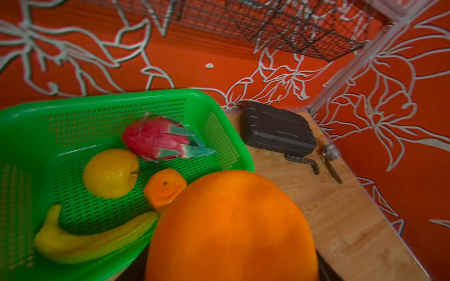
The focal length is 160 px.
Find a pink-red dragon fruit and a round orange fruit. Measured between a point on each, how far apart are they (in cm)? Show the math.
Pink-red dragon fruit: pixel (156, 138), depth ≈ 29.8 cm
Round orange fruit: pixel (231, 219), depth ≈ 6.6 cm
Gap in the image plane ≈ 14.1 cm
Depth gap = 29.8 - 6.6 = 23.2 cm
Straight-line distance = √(gap in the image plane² + depth gap²) = √(14.1² + 23.2²) = 27.1 cm
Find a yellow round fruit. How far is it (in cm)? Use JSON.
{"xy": [110, 172], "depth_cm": 25.2}
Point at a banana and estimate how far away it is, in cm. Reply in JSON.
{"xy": [89, 247], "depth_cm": 21.9}
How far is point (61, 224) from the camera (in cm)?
24.7
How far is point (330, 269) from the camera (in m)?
0.072
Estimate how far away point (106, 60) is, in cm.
32.8
